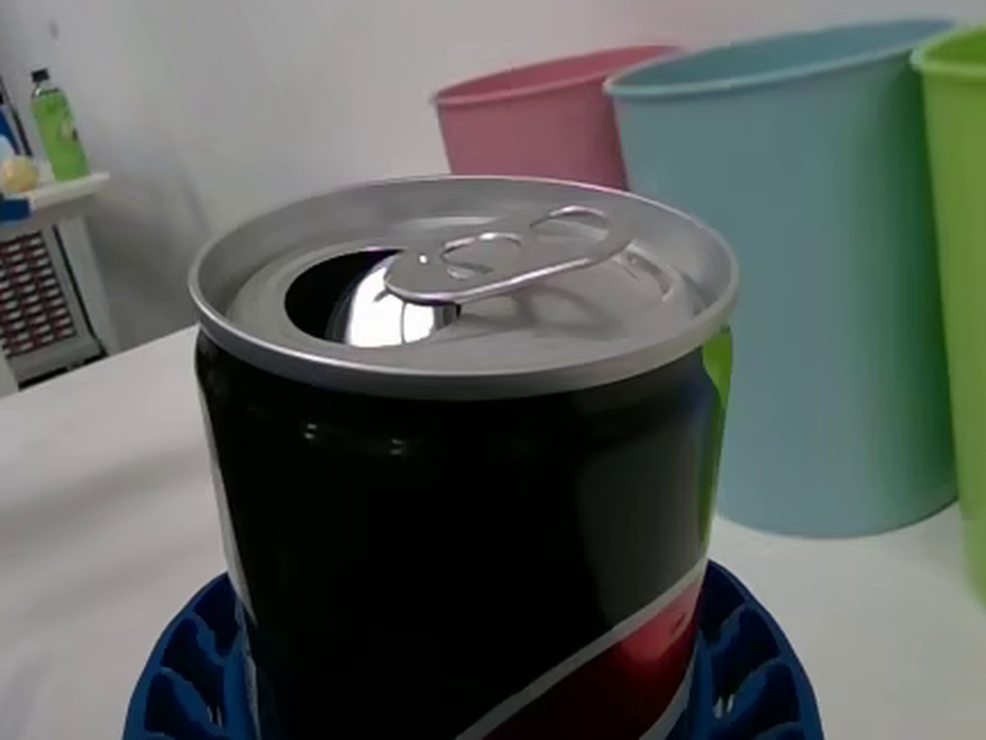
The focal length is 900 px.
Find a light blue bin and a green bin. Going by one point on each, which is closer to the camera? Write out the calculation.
Light blue bin: at (806, 268), depth ≈ 38.2 cm
Green bin: at (982, 311), depth ≈ 31.1 cm
Depths: 31.1 < 38.2
Answer: green bin
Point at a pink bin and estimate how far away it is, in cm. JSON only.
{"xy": [530, 115], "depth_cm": 50.3}
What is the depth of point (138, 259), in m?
2.252
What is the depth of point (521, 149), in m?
0.514
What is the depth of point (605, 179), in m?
0.510
